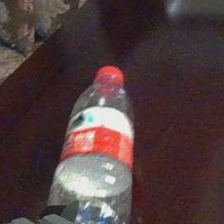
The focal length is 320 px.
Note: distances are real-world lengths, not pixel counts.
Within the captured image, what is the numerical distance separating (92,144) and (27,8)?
3.747 ft

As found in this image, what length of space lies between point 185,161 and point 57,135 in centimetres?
15.1

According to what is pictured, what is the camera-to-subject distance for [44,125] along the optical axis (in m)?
0.395

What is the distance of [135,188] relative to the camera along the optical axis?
0.305m

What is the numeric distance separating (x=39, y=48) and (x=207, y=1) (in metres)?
0.296

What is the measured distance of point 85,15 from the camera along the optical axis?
59.6cm

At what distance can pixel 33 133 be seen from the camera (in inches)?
15.27

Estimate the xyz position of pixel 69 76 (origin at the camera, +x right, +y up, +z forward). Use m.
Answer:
(-0.059, 0.050, 0.464)

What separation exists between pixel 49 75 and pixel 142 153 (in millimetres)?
207

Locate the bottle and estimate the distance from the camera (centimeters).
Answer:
[96,154], 25.0 centimeters

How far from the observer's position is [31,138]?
381 millimetres

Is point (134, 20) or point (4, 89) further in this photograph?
point (134, 20)

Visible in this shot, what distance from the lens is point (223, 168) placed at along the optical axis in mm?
298

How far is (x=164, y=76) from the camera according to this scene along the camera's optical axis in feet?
1.388

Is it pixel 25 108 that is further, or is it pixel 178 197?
pixel 25 108

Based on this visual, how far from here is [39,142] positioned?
37.4 centimetres

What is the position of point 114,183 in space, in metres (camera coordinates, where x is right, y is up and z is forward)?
(0.002, -0.053, 0.238)

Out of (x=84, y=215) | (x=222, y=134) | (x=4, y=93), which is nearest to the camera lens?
(x=84, y=215)
